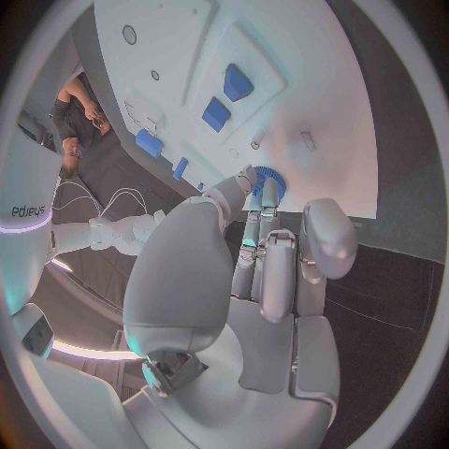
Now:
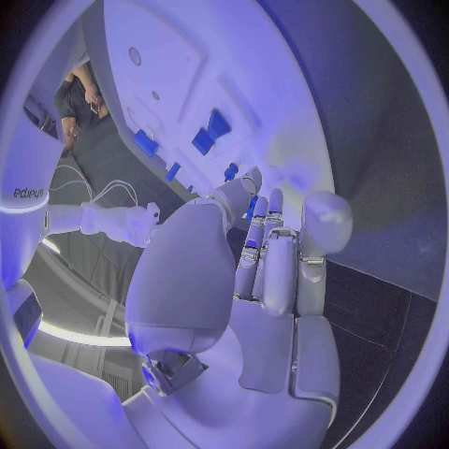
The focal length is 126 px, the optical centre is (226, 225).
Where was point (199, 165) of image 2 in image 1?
[210, 155]
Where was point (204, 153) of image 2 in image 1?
[218, 130]
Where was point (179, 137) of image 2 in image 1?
[184, 123]
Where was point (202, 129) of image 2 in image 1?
[214, 98]
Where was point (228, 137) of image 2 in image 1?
[249, 101]
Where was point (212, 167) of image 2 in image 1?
[227, 152]
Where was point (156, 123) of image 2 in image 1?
[158, 114]
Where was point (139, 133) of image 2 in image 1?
[141, 132]
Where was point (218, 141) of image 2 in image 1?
[235, 111]
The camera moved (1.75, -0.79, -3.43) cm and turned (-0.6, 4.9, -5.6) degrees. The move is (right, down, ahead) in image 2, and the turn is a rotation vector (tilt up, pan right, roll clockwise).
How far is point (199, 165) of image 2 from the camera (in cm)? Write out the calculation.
Match in image 1: (210, 155)
Lens distortion: too large to triangulate
Estimated depth ≈ 22.3 cm
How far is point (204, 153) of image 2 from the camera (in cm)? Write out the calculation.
Match in image 1: (218, 130)
Lens distortion: too large to triangulate
Estimated depth ≈ 13.9 cm
